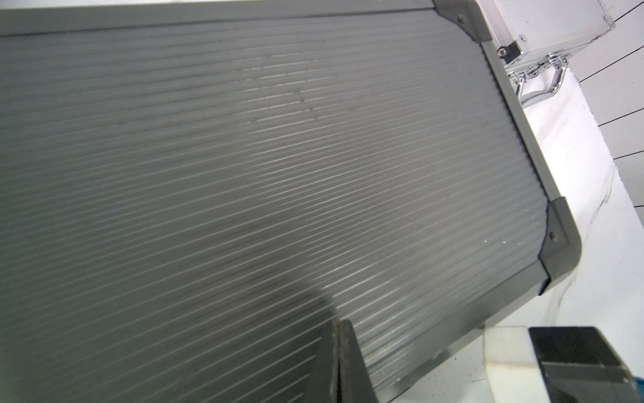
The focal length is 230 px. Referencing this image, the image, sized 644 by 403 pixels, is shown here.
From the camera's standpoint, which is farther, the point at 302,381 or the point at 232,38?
the point at 232,38

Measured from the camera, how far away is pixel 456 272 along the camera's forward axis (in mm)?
123

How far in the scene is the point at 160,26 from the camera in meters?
0.104

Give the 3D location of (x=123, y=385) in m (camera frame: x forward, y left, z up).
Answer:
(0.075, 0.068, -0.058)

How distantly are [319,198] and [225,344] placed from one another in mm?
66

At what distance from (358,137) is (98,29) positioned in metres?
0.123

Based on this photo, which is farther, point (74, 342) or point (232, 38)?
point (232, 38)

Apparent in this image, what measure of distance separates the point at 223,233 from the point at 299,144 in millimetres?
52

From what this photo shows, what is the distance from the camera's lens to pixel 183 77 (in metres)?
0.103

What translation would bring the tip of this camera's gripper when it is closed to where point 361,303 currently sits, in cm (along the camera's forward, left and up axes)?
(0.8, -1.5, 0.6)

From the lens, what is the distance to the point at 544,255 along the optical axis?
141mm

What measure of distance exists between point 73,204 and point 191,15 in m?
0.093

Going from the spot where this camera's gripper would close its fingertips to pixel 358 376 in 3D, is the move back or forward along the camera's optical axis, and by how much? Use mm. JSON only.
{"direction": "back", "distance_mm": 33}

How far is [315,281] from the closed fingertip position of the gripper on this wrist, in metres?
0.018

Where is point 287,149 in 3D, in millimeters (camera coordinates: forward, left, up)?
(109, 19, 23)

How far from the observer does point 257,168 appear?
10.3 centimetres

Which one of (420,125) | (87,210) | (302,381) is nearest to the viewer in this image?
(302,381)

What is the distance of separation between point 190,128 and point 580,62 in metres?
0.571

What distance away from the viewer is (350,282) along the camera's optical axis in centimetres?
10.4

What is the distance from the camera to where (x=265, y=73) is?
114 mm

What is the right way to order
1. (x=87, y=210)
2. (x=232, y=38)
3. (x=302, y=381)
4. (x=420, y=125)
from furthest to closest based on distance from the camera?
(x=420, y=125)
(x=232, y=38)
(x=87, y=210)
(x=302, y=381)

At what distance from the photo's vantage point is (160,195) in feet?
0.297

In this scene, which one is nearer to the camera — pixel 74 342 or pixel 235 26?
pixel 74 342

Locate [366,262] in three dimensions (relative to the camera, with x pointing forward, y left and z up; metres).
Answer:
(0.108, -0.019, -0.028)

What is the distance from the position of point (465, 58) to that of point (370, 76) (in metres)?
0.083

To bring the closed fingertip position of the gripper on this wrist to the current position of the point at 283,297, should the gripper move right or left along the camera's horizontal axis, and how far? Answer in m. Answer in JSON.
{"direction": "left", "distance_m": 0.019}

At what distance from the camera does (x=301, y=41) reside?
0.408 ft
